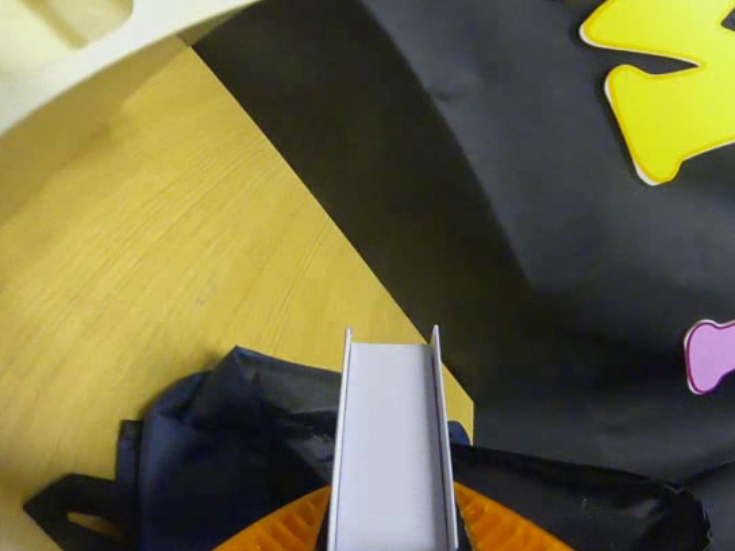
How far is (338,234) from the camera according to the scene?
1.633 ft

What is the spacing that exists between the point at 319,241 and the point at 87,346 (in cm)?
29.2

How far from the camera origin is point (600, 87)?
33.4cm

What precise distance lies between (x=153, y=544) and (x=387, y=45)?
0.455 meters

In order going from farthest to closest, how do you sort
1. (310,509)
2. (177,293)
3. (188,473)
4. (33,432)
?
1. (177,293)
2. (188,473)
3. (33,432)
4. (310,509)

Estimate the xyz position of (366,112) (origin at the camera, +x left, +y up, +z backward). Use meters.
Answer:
(0.002, 0.182, -0.393)

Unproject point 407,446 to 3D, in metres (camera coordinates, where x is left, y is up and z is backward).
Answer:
(-0.012, -0.060, -0.122)

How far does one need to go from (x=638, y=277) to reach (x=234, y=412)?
1.467 ft

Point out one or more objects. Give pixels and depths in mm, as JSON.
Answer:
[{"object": "bag strap", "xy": [73, 505], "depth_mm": 150}, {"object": "dark blue schoolbag", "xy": [230, 446], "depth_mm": 218}, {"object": "wooden table", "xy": [93, 257], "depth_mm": 230}, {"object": "white-edged book", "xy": [391, 500], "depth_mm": 105}]

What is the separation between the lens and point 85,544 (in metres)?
0.140

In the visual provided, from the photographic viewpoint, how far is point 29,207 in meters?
0.195

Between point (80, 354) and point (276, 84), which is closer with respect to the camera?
point (80, 354)

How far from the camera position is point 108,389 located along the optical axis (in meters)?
0.206

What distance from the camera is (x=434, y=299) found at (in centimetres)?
53.6

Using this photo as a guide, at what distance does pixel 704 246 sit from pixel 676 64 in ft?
0.786

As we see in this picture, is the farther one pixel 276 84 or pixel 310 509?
pixel 276 84

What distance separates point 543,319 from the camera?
19.75 inches

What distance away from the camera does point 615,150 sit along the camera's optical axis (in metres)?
0.373
